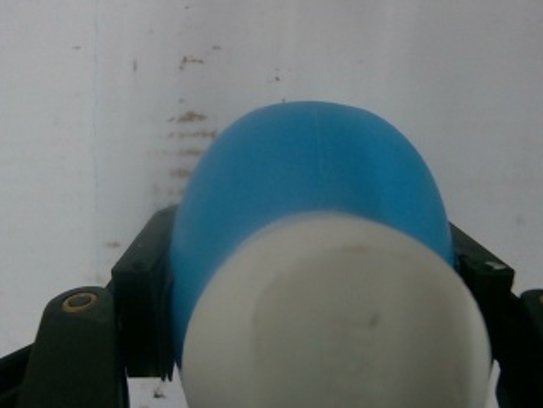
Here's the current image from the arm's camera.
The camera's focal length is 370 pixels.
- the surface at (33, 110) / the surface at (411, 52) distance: 23.6 cm
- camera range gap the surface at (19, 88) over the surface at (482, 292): 14.9 cm
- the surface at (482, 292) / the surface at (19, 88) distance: 27.0 cm
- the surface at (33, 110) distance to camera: 23.0 cm
